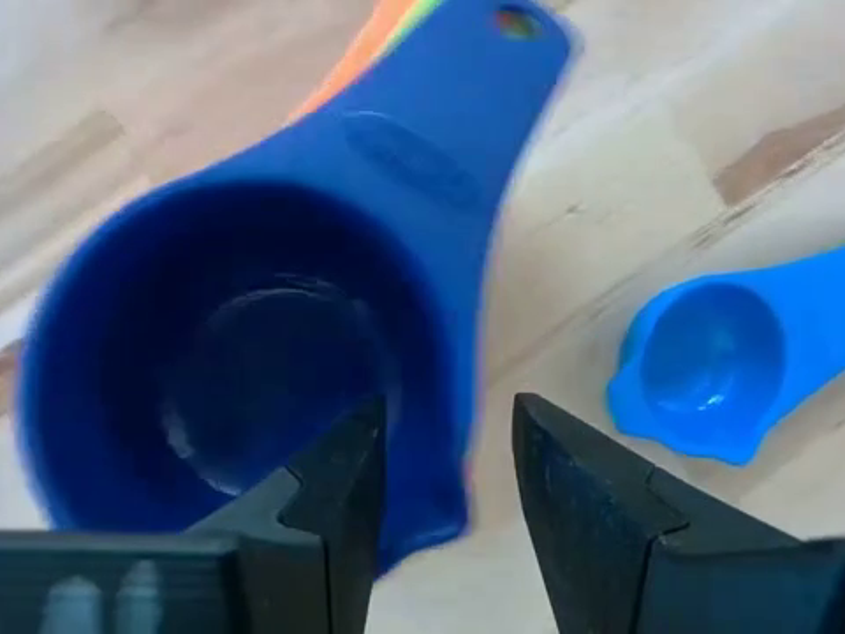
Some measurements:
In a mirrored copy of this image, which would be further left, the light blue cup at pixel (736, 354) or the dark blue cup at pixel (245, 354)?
the light blue cup
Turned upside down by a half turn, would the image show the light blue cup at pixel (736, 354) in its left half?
yes
